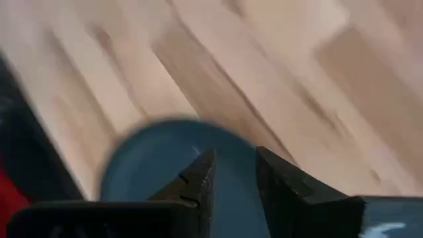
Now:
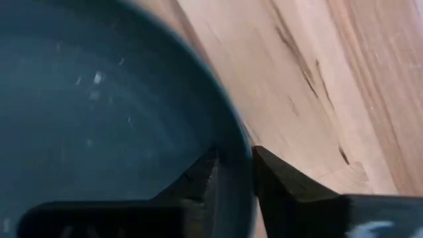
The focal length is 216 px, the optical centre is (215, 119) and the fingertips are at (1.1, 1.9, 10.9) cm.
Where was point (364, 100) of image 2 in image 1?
[378, 133]
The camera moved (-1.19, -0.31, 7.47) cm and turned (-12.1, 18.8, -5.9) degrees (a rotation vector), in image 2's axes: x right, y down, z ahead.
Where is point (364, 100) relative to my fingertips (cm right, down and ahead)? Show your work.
Same point in image 1: (378, 133)
Lens distortion: small
With the camera's turn undone = (378, 133) rotated by (12.1, -18.8, 5.9) degrees = (287, 99)
Shift in x = 287 − 364 = -77 px
Pixels from centre = 287 − 215 = 72 px
Depth = (focal length × move right − pixels from centre × move ahead) ÷ shift = (216 × (-1.19) − 72 × 7.47) ÷ (-77) = (-257.04 − 537.84) ÷ (-77) = -794.88 ÷ (-77) = 10.3 cm
Right of the camera = (x − centre x) × depth ÷ focal length = (364 − 215) × 10.3 ÷ 216 = 7.1 cm
Down from the camera = (y − centre y) × depth ÷ focal length = (100 − 119) × 10.3 ÷ 216 = -0.9 cm
From the fingertips = (right, down, depth) − fingertips = (7.1, -0.9, 10.3) − (1.1, 1.9, 10.9) = (6.0, -2.8, -0.6) cm
Would the fingertips close on that exact spot? no
